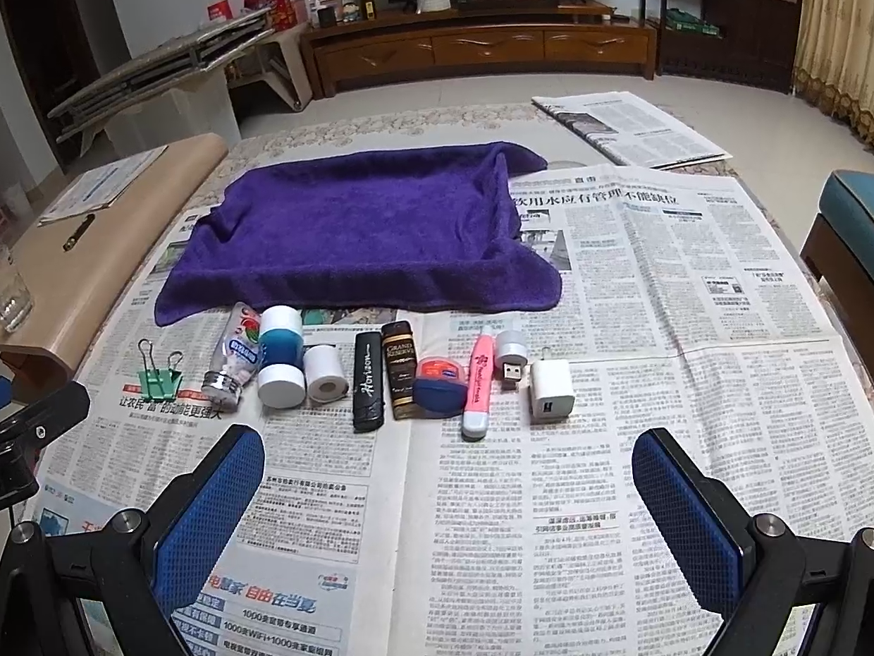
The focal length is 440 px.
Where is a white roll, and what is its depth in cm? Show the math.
Position in the image: (326, 374)
Opposite edges: (321, 344), (329, 403)
Apparent span = √((329 - 321)² + (403 - 344)²) = 60 px
True span ≈ 4.2 cm
Depth = focal length × true span / apparent span = 440 × 4.2 / 60 = 30.8 cm
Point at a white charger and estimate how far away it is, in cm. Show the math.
Position in the image: (552, 392)
Opposite edges: (529, 392), (573, 389)
Apparent span = √((573 - 529)² + (392 - 389)²) = 44 px
True span ≈ 2.8 cm
Depth = focal length × true span / apparent span = 440 × 2.8 / 44 = 28.0 cm
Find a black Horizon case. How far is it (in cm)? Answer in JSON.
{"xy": [368, 381], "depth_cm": 29.4}
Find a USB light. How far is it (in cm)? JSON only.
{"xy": [511, 357], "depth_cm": 28.7}
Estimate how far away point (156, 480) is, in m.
0.258
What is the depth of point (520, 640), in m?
0.178
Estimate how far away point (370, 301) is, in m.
0.352
